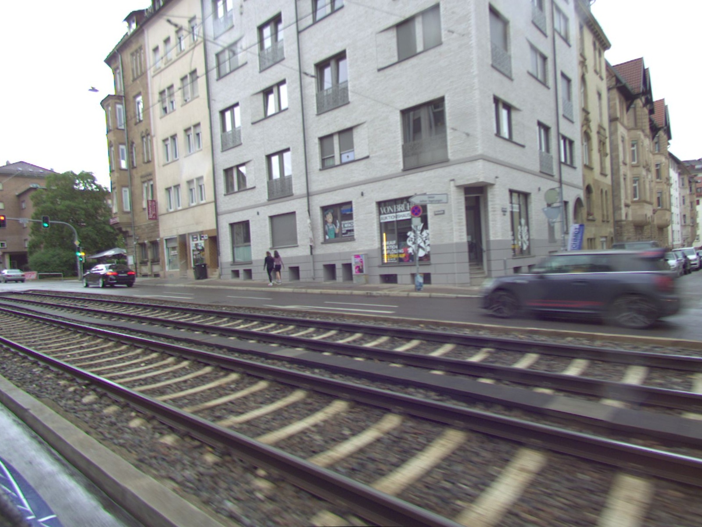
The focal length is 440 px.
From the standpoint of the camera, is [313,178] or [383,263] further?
[313,178]

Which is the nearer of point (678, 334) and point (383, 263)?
point (678, 334)

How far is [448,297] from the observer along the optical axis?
14625 millimetres

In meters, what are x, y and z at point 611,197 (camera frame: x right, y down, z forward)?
(20.38, -5.04, 33.90)

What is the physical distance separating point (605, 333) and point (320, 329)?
5.30 meters

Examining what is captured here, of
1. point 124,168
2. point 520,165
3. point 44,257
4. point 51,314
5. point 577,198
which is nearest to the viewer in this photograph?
point 51,314

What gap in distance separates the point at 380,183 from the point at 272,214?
25.5 feet

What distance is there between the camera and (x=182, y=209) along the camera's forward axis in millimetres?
31690

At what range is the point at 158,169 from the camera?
1334 inches

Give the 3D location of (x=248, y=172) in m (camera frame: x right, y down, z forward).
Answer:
(-6.11, -5.24, 26.14)

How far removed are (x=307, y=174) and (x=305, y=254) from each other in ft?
13.2

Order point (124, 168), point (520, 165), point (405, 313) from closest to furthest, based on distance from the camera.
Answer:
point (405, 313)
point (520, 165)
point (124, 168)

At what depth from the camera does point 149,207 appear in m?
33.9

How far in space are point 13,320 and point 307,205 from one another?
1296cm

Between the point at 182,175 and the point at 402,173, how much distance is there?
1937cm

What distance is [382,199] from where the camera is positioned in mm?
19408

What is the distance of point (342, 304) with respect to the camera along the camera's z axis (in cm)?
1391

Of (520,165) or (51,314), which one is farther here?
(520,165)

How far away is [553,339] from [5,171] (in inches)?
3965

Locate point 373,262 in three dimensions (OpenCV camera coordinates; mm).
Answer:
(1035, -46, 19883)

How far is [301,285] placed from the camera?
2164cm

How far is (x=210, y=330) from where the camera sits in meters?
9.22

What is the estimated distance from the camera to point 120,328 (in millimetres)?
10118
